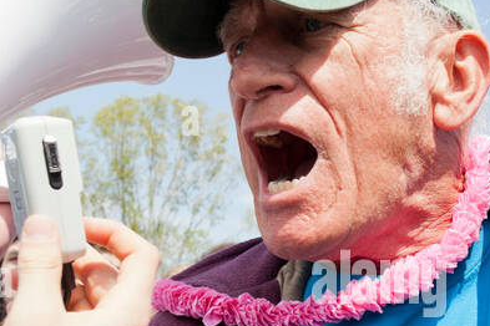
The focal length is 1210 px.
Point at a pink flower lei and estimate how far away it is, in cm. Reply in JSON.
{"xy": [358, 290], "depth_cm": 87.2}
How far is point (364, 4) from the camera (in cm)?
88.4
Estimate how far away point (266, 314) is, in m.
0.879
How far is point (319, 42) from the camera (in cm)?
87.6
